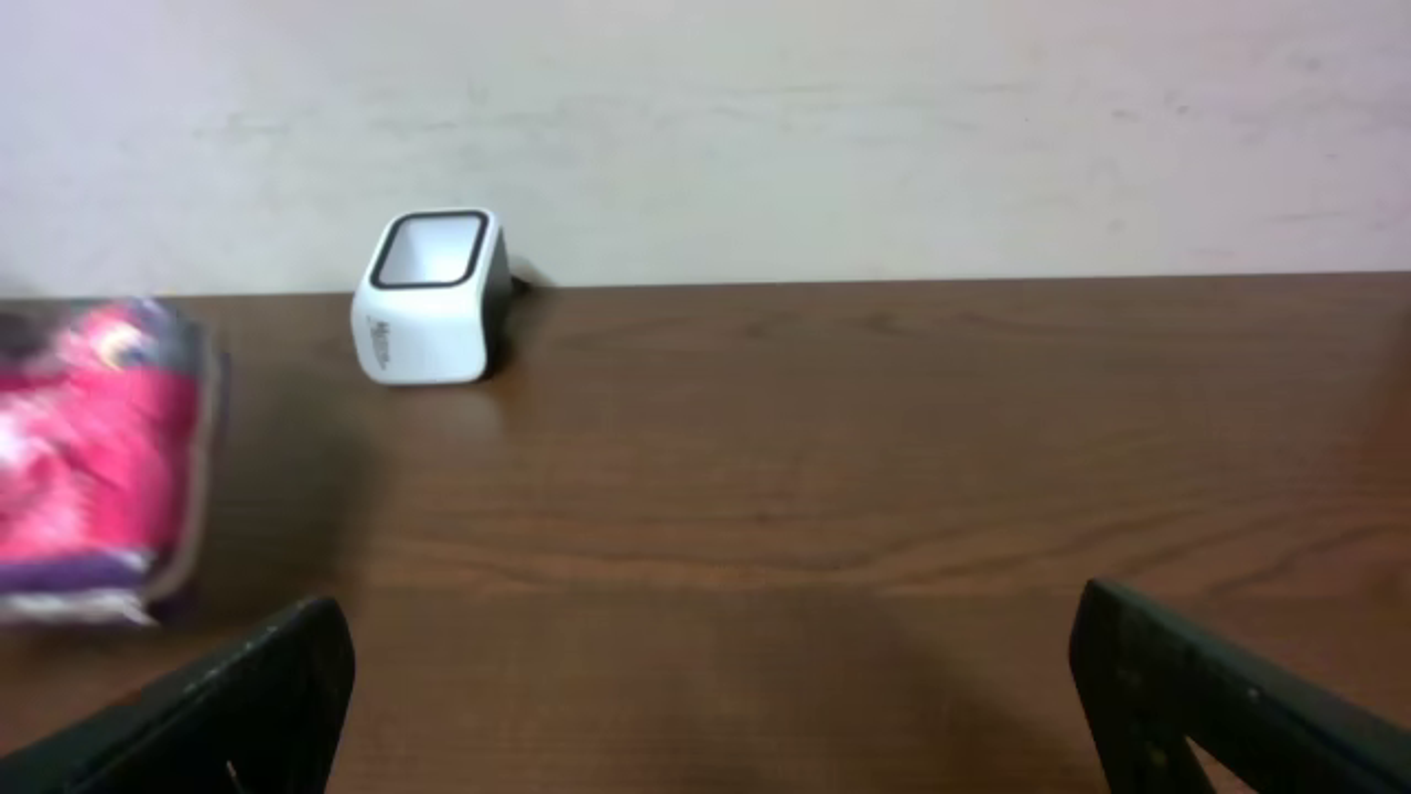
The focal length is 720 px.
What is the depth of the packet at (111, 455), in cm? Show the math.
Actual size ≈ 12.7 cm
Opposite edges: (111, 301), (111, 623)
Size in pixels = 623 - 301 = 322 px
Distance from the camera = focal length · actual size / size in pixels = 720 · 12.7 / 322 = 28.4 cm
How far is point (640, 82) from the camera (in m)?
0.52
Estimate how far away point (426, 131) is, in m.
0.55
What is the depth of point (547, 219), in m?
0.58
